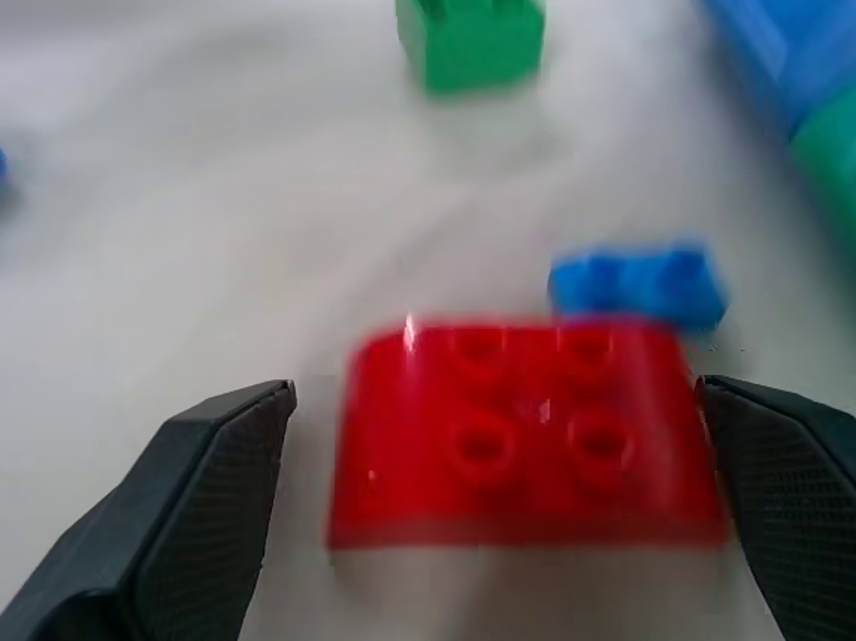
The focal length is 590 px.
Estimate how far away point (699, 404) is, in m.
0.098
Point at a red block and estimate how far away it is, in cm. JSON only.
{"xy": [522, 435], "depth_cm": 8.4}
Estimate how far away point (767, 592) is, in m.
0.080
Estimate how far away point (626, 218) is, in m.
0.137
